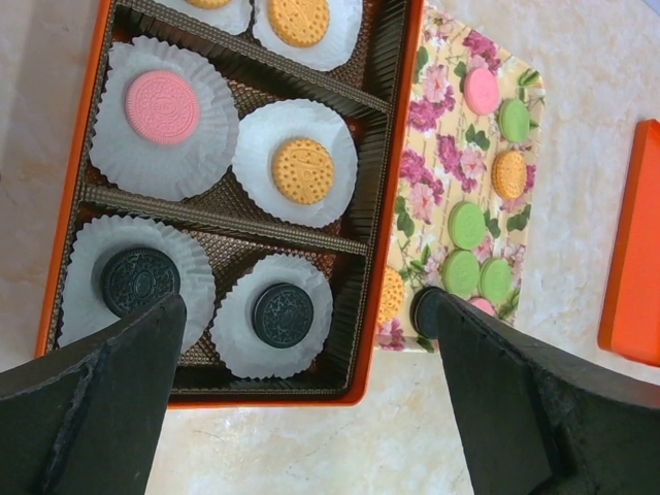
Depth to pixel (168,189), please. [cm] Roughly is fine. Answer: 28 centimetres
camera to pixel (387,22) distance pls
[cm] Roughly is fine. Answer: 34 centimetres
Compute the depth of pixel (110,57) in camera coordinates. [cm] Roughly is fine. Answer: 24 centimetres
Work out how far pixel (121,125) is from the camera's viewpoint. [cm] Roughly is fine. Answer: 26 centimetres
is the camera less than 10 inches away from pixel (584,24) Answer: no
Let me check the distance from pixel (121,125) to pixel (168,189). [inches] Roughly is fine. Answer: 2 inches
